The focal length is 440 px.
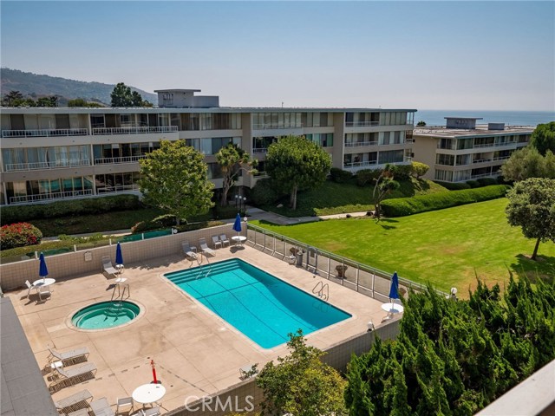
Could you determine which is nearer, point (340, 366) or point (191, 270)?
point (340, 366)

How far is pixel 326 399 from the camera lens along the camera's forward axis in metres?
11.2

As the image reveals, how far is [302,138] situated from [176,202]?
19.3m

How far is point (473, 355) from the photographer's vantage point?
11.2 m

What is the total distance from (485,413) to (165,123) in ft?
143

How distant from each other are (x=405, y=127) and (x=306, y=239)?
34061mm

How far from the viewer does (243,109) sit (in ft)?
151

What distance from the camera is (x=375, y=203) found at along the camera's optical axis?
46.8 meters

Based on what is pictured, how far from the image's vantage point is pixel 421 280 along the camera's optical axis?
89.7ft

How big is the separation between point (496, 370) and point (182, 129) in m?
39.1

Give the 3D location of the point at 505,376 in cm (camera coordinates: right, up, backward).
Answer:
(560, -415, -1082)

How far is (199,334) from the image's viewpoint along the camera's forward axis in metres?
19.4

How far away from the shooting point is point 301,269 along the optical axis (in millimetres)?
27172

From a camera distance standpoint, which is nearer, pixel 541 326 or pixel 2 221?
pixel 541 326

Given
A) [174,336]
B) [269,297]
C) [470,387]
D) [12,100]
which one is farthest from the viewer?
[12,100]

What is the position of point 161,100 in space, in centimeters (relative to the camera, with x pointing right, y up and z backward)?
(-1306, 1208, -4956)

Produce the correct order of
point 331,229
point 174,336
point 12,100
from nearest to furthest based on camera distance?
1. point 174,336
2. point 331,229
3. point 12,100

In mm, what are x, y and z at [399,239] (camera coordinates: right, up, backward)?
(10267, -2667, -37031)

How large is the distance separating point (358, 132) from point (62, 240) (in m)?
39.0

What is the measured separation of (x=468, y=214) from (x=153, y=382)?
1628 inches

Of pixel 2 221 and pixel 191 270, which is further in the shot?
pixel 2 221

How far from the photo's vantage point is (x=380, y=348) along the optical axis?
1248 centimetres

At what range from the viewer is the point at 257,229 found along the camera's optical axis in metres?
31.7
